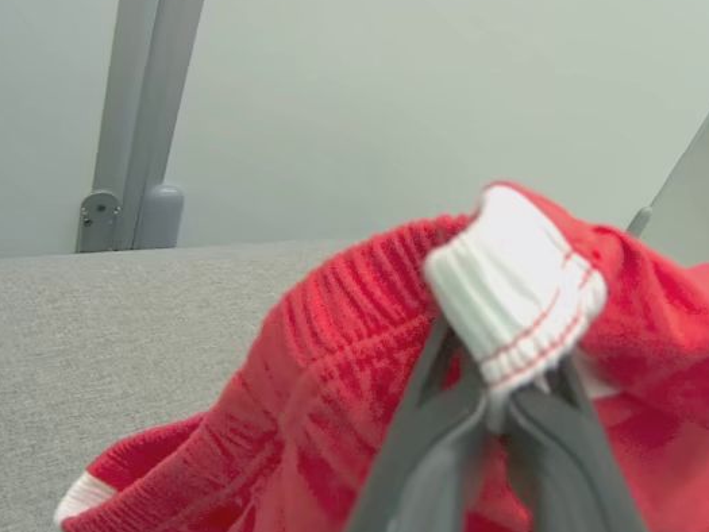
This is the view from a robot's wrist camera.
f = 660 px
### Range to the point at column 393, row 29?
around 0.777 meters

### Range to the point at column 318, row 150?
around 0.844 meters

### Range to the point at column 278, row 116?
around 0.787 meters

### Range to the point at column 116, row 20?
around 0.642 meters

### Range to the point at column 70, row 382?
around 0.360 meters

